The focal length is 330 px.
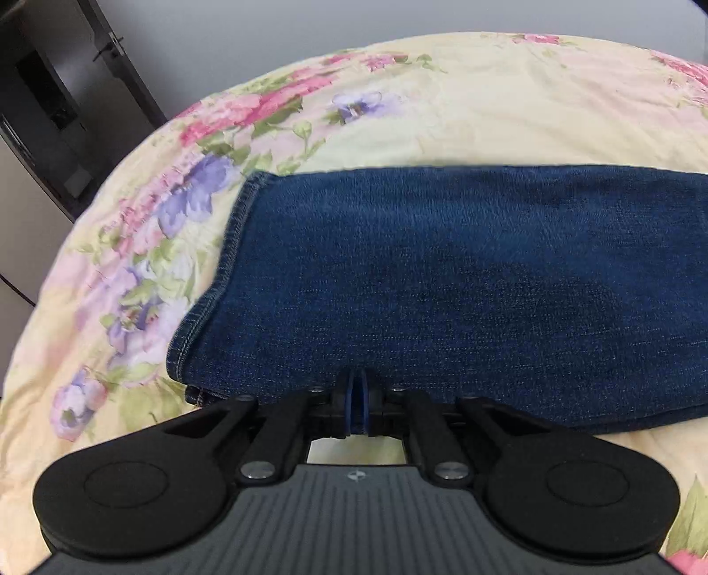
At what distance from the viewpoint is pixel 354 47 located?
129.5 centimetres

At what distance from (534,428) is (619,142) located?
0.276 metres

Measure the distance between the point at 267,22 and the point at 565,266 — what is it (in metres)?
1.808

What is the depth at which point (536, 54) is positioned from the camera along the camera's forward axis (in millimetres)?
309

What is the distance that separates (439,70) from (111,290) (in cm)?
43.8

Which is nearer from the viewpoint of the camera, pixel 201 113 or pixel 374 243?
pixel 374 243

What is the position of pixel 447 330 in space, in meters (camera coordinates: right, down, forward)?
(0.044, 0.017, 0.152)

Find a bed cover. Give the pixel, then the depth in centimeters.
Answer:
(486, 115), 24.8 centimeters

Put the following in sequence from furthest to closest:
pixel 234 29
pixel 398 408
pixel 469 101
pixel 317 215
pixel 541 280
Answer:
pixel 234 29, pixel 469 101, pixel 317 215, pixel 541 280, pixel 398 408

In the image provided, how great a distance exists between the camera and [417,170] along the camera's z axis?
21.8cm

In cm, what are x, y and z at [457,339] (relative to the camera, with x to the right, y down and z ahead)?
(4.8, 2.0, 14.8)

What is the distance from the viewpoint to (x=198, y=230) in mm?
258

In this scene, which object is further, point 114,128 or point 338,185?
point 114,128

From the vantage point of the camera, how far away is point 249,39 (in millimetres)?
1289

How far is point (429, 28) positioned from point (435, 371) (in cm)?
165.2

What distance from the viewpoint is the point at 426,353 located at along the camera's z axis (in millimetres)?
148

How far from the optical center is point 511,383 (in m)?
0.131

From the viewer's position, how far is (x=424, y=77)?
0.320 meters
